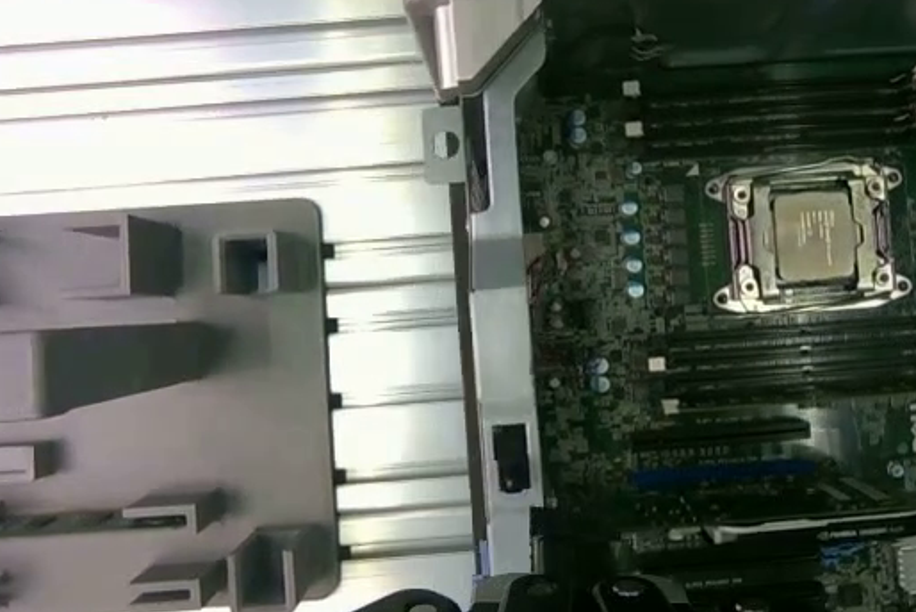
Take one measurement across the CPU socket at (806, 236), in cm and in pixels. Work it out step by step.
Actual size: about 8.3 cm
Endpoints: (729, 242), (889, 231)
Apparent size = sqrt((889 - 729)^2 + (242 - 231)^2) = 160 px
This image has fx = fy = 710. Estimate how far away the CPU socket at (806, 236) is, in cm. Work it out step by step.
Distance = focal length * actual size / apparent size = 710 * 8.3 / 160 = 36.8 cm
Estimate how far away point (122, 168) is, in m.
0.37
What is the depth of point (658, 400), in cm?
35.2
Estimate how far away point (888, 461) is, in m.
0.36
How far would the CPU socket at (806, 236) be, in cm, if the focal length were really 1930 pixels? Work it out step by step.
Distance = focal length * actual size / apparent size = 1930 * 8.3 / 160 = 100.1 cm
